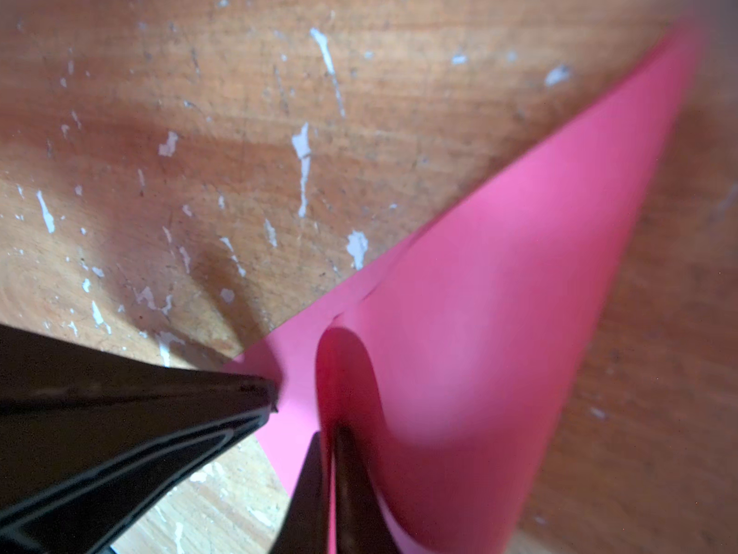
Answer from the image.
**Question:** Is the surface at 334,349 in front of the surface at 456,97, as seen from the camera?
**Answer:** no

**Question:** what is distance of the surface at 28,32 to the camera
Use meters. Number only.
**Answer:** 0.107

**Question:** The paper at 496,287 — depth in meters? Number only.
**Answer:** 0.070

**Question:** how far away is the surface at 140,422 from the camera in this shot
Use meters. Number only.
**Answer:** 0.067

**Question:** i need the depth for the surface at 296,225
Use meters. Number only.
**Answer:** 0.085

**Question:** what's the real distance the surface at 334,349 to the paper at 496,287
Use meters. Number only.
**Answer:** 0.046

**Question:** distance from the surface at 316,37 to the surface at 296,225 in meters? Number only.
**Answer:** 0.042

**Question:** how far is it the surface at 140,422 to the surface at 28,32
Use meters. Number only.
**Answer:** 0.154

